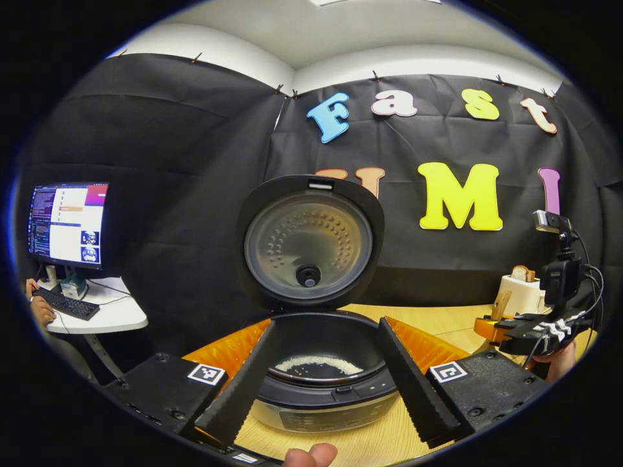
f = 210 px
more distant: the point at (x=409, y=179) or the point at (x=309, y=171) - The point at (x=309, y=171)
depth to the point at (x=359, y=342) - 28.2 centimeters
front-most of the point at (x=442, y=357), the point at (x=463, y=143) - The point at (x=442, y=357)
